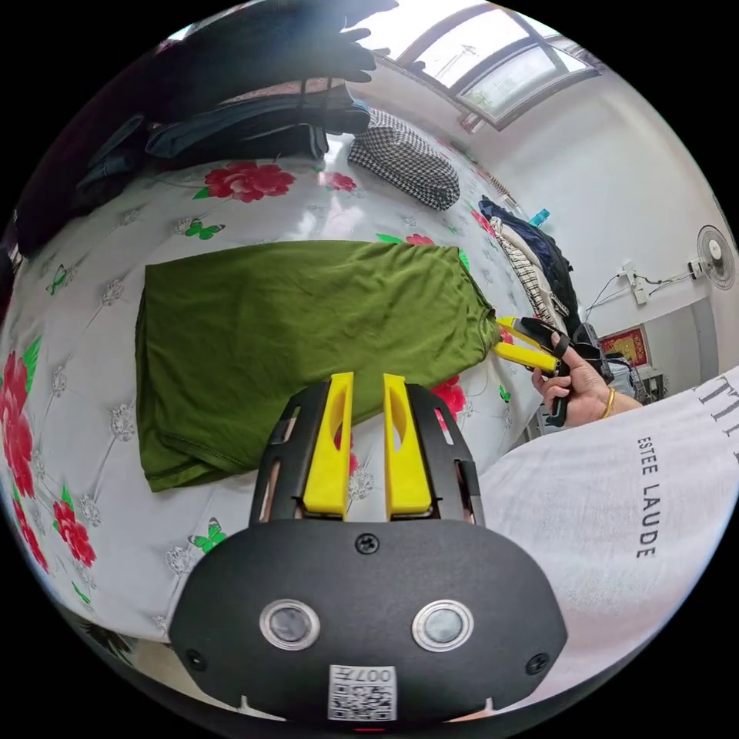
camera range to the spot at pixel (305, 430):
84 mm.
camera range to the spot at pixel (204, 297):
166 mm.
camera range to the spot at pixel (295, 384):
191 mm.
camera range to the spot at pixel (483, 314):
365 mm.
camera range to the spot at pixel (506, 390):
361 mm.
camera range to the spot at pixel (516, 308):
499 mm.
